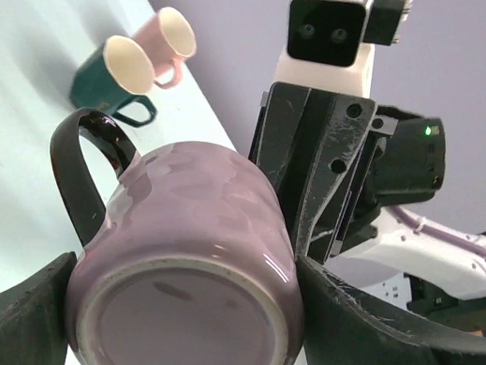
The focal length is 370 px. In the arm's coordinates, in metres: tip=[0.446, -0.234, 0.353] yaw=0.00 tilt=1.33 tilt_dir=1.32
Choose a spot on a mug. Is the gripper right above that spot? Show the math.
Mug: pixel (191, 207)
Going straight down, the gripper lands at: (187, 259)
Gap right in the image ≈ -0.028 m
Gap up in the image ≈ 0.007 m
Image right, in the arm's axes = (cos(yaw), sin(yaw)) = (cos(0.00), sin(0.00)) = (1.000, 0.000)
Image up, in the arm's axes = (-sin(yaw), cos(yaw)) = (0.000, 1.000)
Move = gap right × image right + gap up × image up = -0.028 × (1.000, 0.000) + 0.007 × (0.000, 1.000) = (-0.028, 0.007) m
Target = tip + move = (0.446, -0.234) + (-0.028, 0.007) = (0.418, -0.227) m
Length of the move = √((-0.028)² + 0.007²) = 0.029 m
Lined up (within 0.02 m)? 0.029 ≥ 0.02, so no
